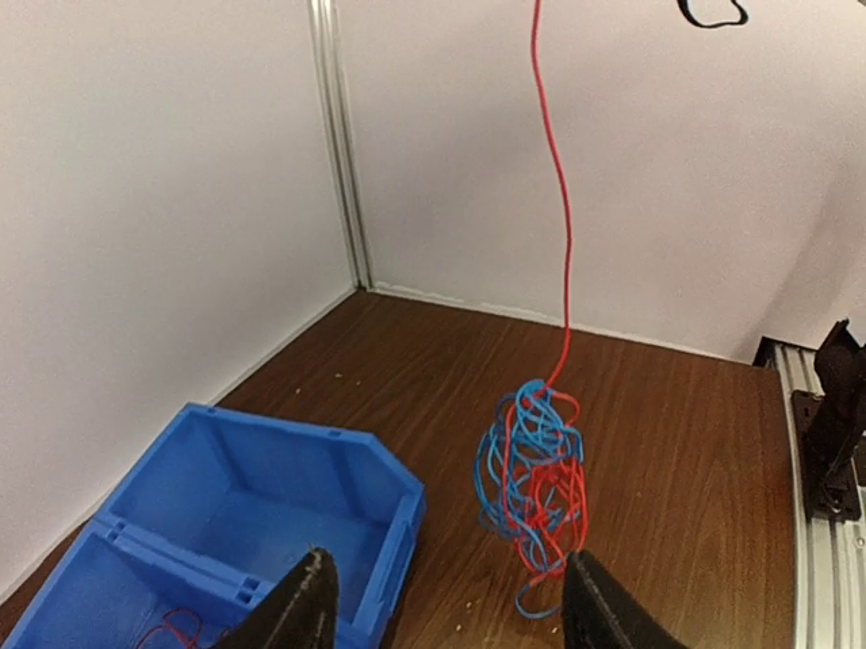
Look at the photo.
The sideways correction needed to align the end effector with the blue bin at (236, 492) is 0.228 m left.
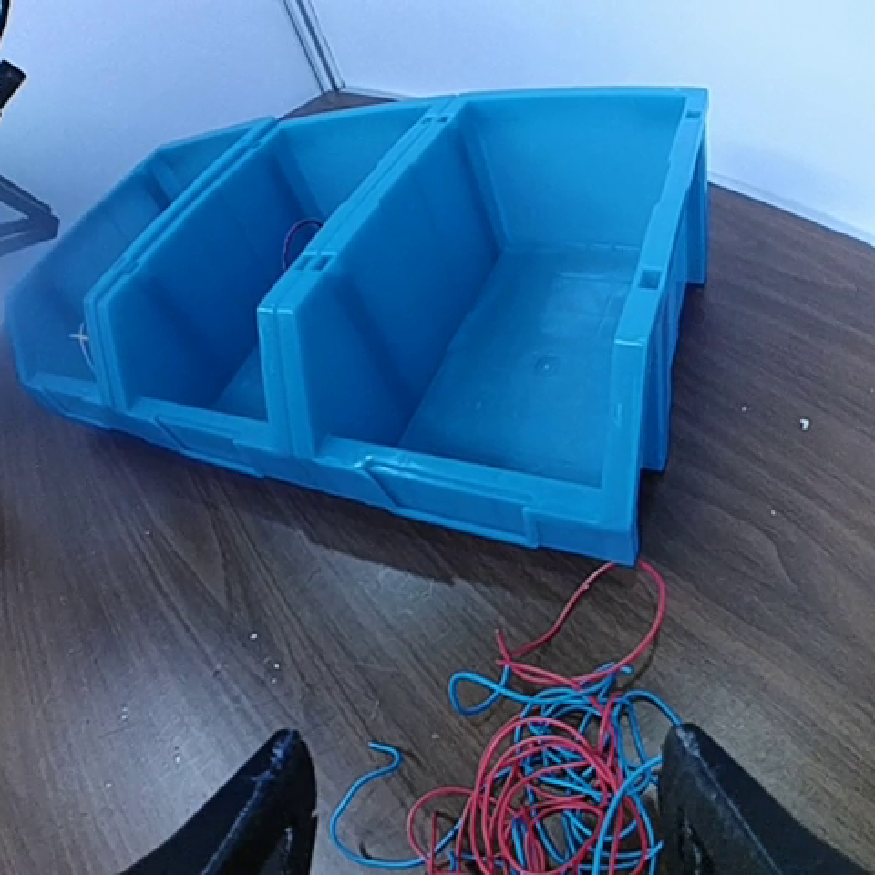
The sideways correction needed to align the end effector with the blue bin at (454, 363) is 0.016 m left.
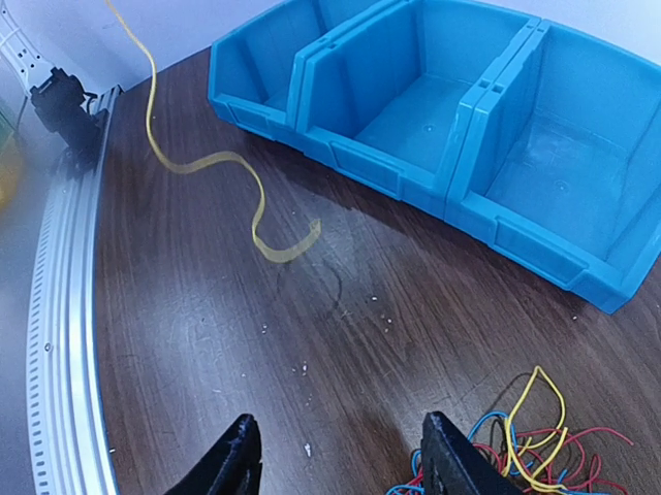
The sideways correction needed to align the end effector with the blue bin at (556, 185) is 0.209 m right.
